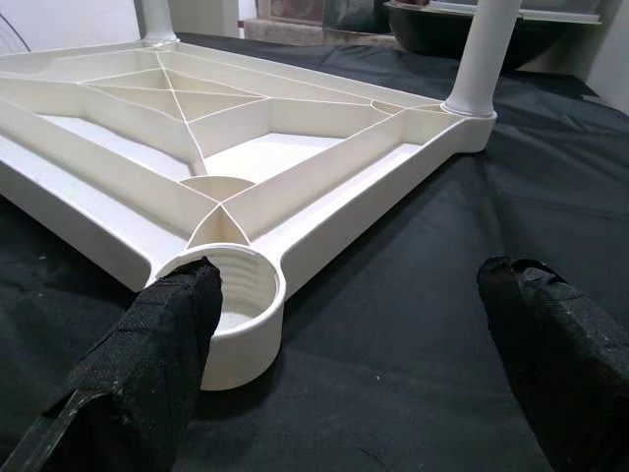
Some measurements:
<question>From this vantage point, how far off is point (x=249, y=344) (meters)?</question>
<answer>It's roughly 0.147 m from the lens.</answer>
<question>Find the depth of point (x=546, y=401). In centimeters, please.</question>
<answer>Roughly 7.5 cm from the viewpoint.</answer>
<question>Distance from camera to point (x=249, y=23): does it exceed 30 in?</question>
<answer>Yes.</answer>
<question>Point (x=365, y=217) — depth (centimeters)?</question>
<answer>The depth is 25.0 cm.</answer>
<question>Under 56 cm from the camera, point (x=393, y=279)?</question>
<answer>Yes.</answer>
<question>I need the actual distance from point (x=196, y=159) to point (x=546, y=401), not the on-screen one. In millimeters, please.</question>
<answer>Roughly 274 mm in a straight line.</answer>
